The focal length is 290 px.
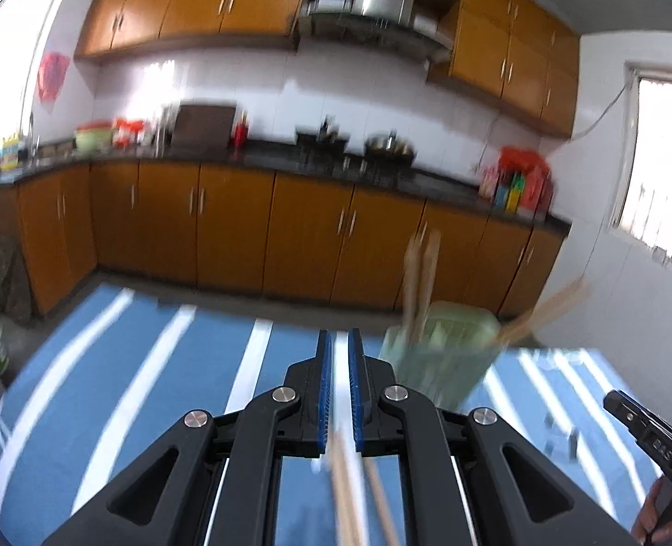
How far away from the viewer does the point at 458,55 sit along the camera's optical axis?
1.164m

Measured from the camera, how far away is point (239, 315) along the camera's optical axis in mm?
1414

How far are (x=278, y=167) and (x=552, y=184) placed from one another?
187.4 cm

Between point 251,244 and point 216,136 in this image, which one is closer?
point 251,244

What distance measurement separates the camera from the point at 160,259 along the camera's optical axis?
1.385m

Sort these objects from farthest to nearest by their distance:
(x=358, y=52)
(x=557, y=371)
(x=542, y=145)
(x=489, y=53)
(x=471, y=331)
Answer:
(x=542, y=145) → (x=358, y=52) → (x=489, y=53) → (x=557, y=371) → (x=471, y=331)

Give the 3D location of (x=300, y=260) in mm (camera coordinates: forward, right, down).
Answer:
(1461, -180, -64)

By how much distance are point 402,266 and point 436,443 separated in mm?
1510

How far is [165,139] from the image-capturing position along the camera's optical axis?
1498 millimetres

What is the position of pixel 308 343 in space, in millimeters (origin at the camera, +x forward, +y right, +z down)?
(433, -43, 109)

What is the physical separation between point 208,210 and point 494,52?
6.212ft

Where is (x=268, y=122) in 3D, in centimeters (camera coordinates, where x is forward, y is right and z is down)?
(161.1, -43.5, -95.6)

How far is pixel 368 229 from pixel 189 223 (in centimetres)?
91.7

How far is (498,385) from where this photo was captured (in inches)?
16.18

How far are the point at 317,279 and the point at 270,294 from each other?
0.277m

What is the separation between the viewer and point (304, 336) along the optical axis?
0.446m

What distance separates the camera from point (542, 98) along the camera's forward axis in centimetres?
126.3

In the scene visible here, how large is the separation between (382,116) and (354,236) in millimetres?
892

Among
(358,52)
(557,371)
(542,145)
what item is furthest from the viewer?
(542,145)

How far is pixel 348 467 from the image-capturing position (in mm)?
259

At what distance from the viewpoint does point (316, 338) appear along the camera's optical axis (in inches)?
17.59

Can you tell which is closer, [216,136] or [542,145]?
[216,136]
